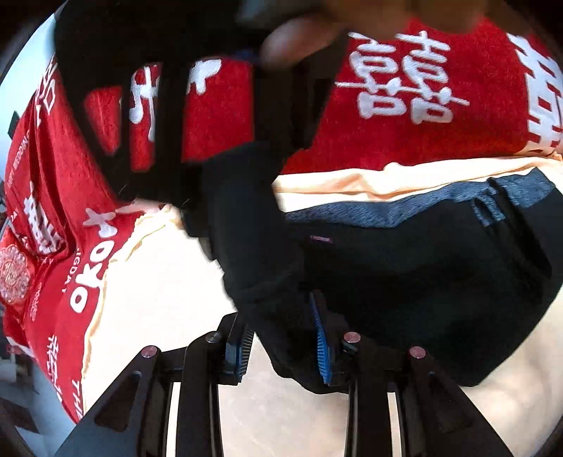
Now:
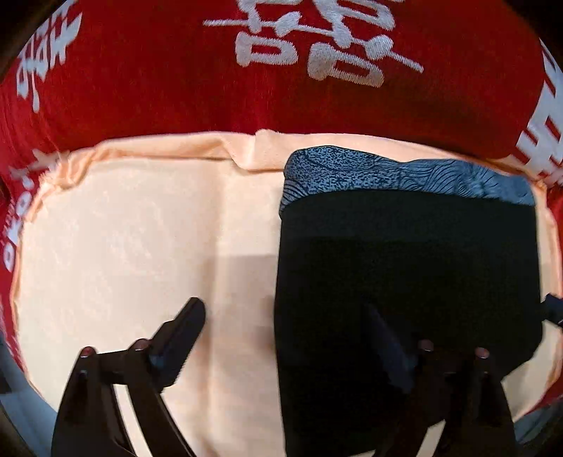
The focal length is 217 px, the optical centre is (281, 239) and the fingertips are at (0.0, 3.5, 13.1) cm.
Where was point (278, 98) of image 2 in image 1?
[395, 140]
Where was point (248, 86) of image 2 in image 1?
[371, 132]
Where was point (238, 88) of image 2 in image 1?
[363, 134]
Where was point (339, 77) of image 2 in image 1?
[429, 120]
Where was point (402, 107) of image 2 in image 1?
[464, 132]
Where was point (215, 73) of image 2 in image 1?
[343, 123]
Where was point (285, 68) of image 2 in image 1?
[398, 117]
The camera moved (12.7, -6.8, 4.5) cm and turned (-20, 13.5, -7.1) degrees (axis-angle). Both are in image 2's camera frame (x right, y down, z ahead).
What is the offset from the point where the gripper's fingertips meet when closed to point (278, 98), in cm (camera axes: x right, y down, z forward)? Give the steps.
Same point in image 1: (395, 140)
Lens distortion: too large to triangulate
Depth by eye ≈ 17.7 cm
Right of the camera ≈ -0.4 cm
Down from the camera ≈ -13.6 cm
From the fingertips = (right, down, depth) - fingertips = (-0.4, -13.6, 17.7) - (0.0, 3.5, 13.1) = (-0.4, -17.1, 4.6) cm
Between the fingers? no
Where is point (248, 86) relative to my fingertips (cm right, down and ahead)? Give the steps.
Same point in image 1: (371, 132)
Lens distortion: too large to triangulate
Depth by eye ≈ 16.5 cm
Right of the camera ≈ -3.1 cm
Down from the camera ≈ -14.4 cm
From the fingertips = (right, down, depth) - fingertips = (-3.1, -14.4, 16.5) - (0.0, 3.5, 13.1) = (-3.1, -17.9, 3.4) cm
Between the fingers? no
